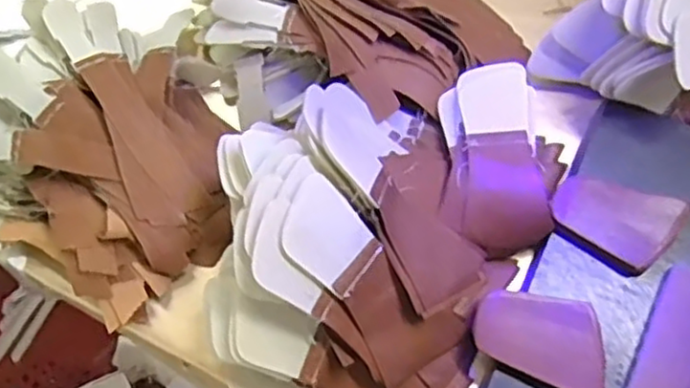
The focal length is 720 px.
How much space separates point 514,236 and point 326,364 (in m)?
0.15

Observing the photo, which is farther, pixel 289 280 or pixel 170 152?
pixel 170 152

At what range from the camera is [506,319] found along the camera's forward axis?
45.8 cm

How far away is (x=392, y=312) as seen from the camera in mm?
447

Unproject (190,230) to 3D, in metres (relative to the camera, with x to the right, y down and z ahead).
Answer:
(-0.108, 0.026, 0.504)

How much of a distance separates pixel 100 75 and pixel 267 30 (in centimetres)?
12.6

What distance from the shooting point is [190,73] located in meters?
0.57

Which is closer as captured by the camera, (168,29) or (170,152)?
(170,152)

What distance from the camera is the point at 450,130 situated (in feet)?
1.69

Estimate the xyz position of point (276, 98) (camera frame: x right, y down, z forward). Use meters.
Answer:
(-0.053, -0.073, 0.548)

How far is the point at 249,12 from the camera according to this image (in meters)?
0.54

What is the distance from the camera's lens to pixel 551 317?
45.2 centimetres

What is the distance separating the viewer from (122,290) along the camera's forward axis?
49.4 cm

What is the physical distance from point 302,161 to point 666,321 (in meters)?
0.25

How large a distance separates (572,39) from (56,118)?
14.93 inches

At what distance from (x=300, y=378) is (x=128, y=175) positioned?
0.19 metres

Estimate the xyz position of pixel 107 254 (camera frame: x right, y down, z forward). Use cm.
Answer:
(-16.3, 4.2, 49.4)

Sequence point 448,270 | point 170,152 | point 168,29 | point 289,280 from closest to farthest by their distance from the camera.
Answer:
point 289,280
point 448,270
point 170,152
point 168,29

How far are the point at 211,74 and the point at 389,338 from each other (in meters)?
0.26

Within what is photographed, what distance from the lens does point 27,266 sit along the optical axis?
51.8 cm

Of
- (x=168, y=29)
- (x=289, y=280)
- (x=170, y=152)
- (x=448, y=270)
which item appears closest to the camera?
(x=289, y=280)

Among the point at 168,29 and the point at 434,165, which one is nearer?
the point at 434,165

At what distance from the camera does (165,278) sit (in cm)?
50.2
